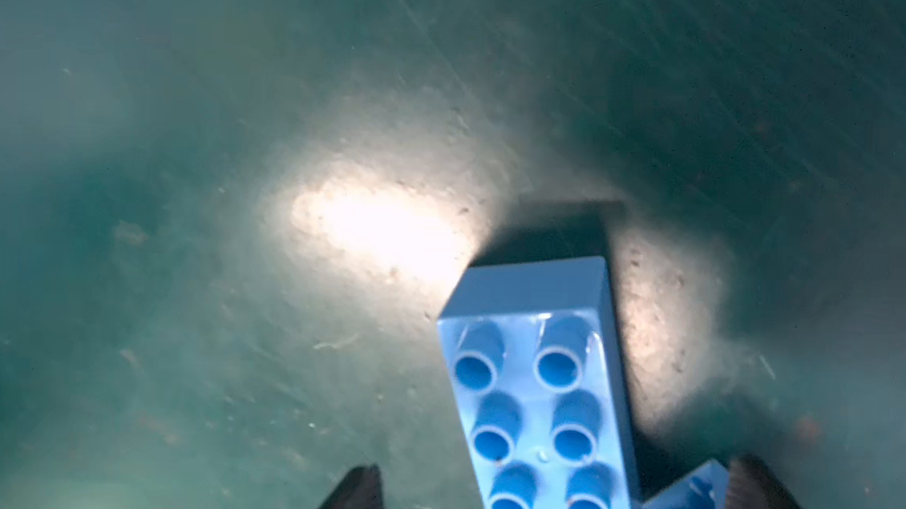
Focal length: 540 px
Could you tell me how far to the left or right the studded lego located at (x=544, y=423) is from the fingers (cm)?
right by 0.3 cm
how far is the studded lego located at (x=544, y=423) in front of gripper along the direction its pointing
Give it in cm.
1.3 cm
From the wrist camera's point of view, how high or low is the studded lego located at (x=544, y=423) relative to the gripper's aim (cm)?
up by 0.2 cm
